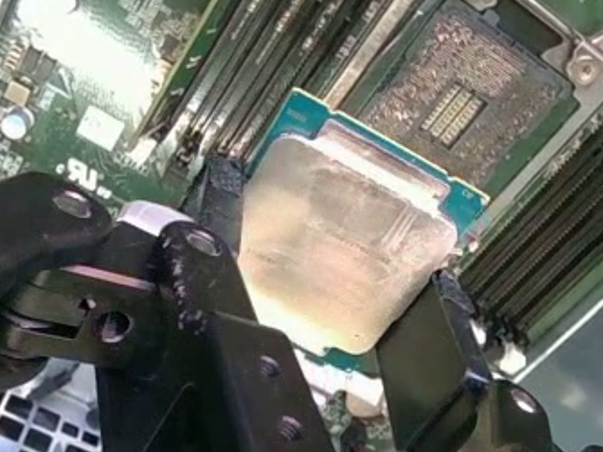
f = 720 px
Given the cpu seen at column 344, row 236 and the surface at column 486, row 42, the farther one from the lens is the surface at column 486, row 42.
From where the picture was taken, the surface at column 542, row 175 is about twenty-five centimetres away.
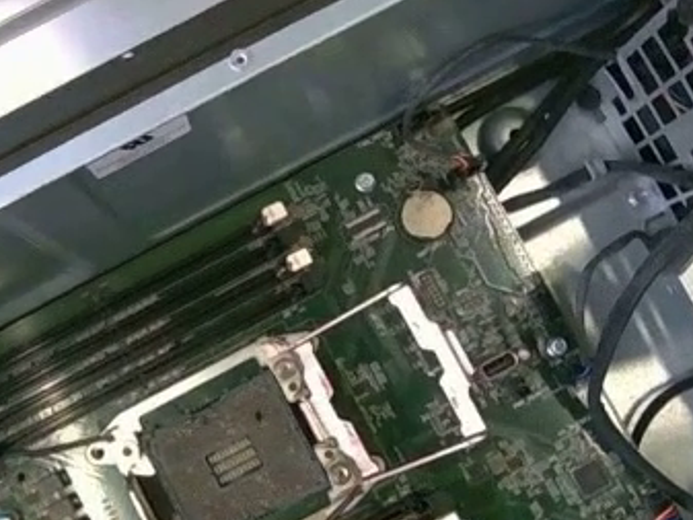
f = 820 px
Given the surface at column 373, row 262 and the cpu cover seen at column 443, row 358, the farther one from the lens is the surface at column 373, row 262.
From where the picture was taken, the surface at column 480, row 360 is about thirty-three centimetres away.
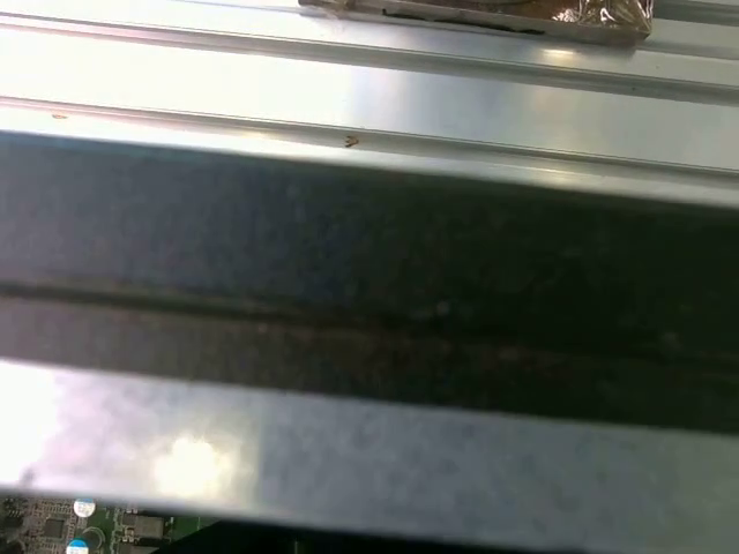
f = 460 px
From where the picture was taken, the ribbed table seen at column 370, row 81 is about twenty-one centimetres away.
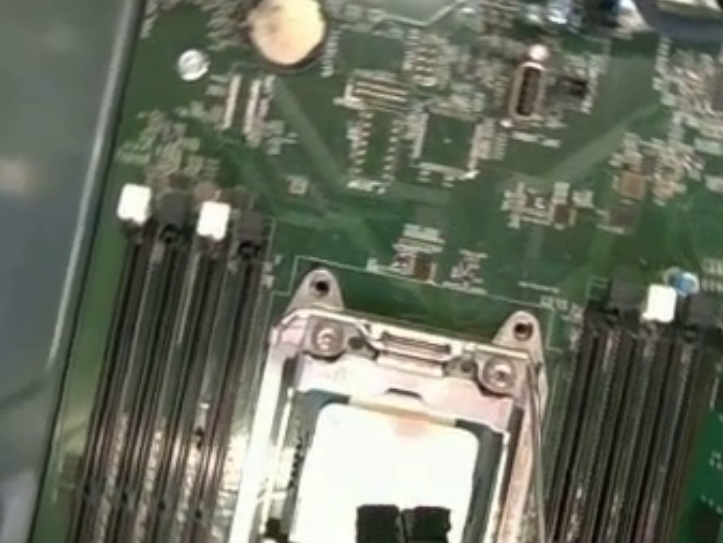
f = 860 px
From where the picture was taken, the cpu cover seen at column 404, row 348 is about twenty-three centimetres away.
